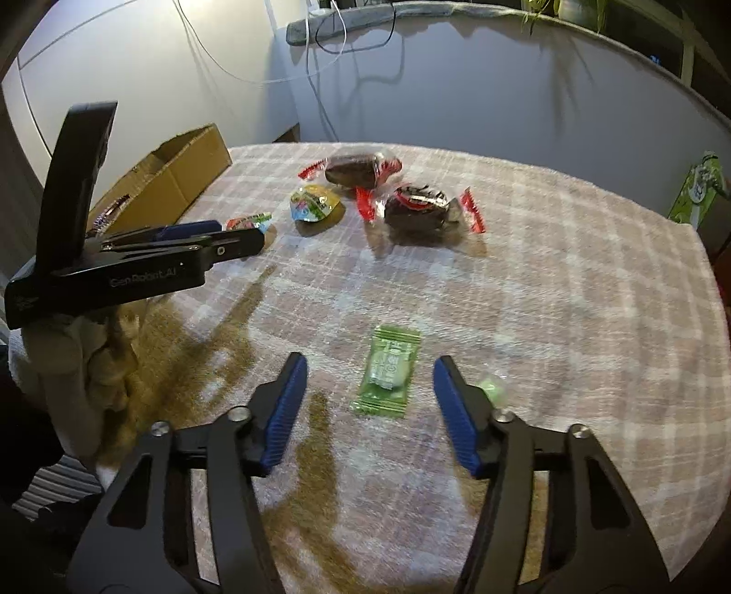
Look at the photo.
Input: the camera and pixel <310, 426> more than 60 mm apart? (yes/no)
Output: Yes
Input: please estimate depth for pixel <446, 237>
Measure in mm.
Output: 188 mm
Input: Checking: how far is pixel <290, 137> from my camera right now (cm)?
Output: 75.1 cm
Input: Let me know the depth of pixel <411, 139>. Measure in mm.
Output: 663 mm
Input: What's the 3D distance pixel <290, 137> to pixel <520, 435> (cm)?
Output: 89.8 cm
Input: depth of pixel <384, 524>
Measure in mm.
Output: 91 mm
